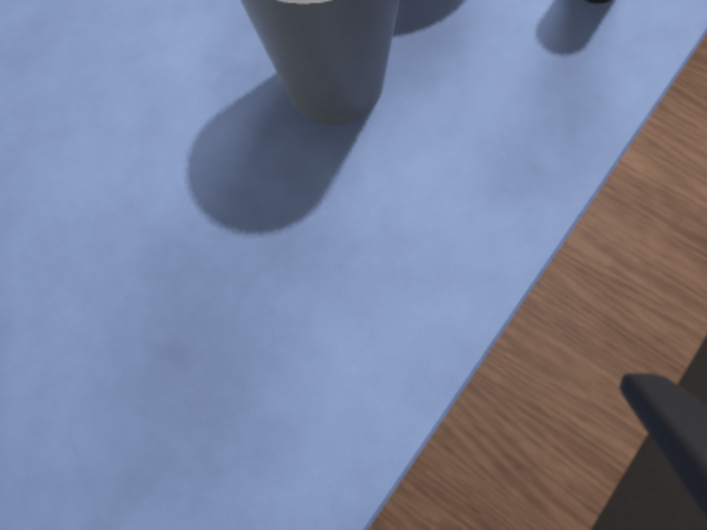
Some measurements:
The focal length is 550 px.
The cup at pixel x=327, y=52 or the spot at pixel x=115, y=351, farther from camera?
The spot at pixel x=115, y=351.
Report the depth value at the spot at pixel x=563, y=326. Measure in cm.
~94.3 cm.
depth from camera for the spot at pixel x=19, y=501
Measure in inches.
~10.9 in.
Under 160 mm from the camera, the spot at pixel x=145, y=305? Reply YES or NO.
NO.
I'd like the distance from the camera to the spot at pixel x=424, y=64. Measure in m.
~0.337 m.
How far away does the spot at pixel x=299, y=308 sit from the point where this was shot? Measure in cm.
~29.7 cm.
